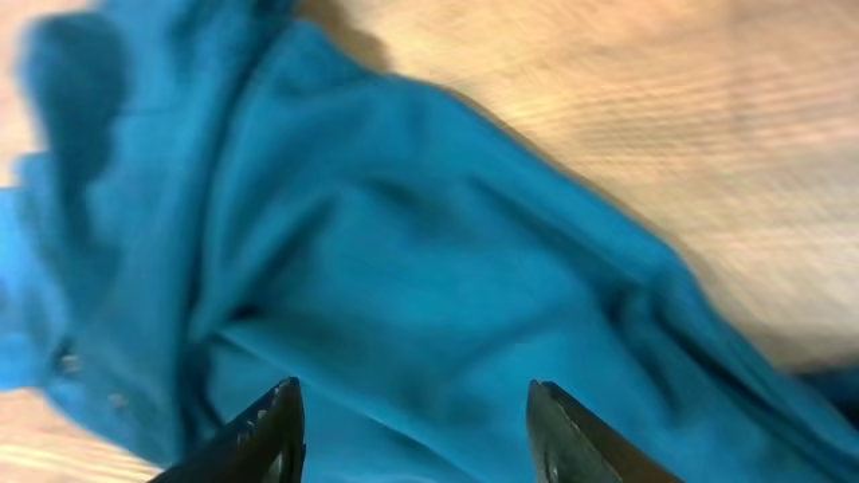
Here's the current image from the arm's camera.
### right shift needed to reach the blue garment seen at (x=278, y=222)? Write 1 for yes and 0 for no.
0

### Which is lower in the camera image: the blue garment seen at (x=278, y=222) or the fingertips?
the fingertips

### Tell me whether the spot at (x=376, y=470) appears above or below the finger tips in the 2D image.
below

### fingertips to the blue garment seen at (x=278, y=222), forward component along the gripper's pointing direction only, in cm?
10.3

